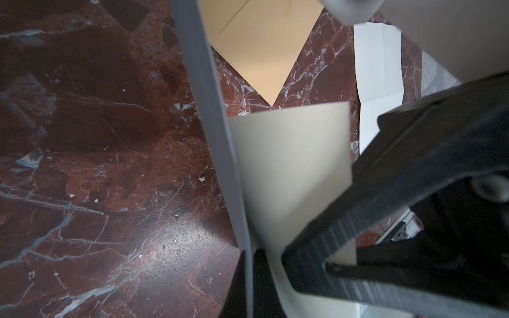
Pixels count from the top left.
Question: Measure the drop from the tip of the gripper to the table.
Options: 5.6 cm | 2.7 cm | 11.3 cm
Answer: 11.3 cm

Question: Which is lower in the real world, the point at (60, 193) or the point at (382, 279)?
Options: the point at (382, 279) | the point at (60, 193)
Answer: the point at (60, 193)

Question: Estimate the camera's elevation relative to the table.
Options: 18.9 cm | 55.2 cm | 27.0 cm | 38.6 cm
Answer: 18.9 cm

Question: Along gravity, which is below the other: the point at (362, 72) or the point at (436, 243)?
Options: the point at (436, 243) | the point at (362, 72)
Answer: the point at (362, 72)

